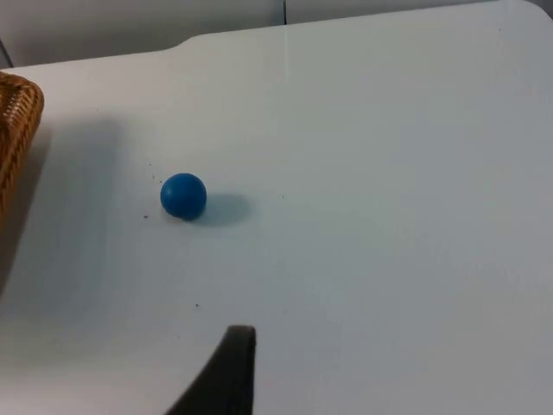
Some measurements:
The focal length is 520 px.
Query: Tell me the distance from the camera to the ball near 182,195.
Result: About 456 millimeters.
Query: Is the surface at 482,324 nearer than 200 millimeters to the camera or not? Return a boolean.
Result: False
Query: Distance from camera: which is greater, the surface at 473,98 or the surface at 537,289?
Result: The surface at 473,98.
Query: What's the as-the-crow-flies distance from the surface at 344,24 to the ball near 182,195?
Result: About 405 millimeters.
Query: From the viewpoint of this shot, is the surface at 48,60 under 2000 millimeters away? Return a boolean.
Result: True
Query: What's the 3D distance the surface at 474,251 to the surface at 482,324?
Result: About 73 millimeters.
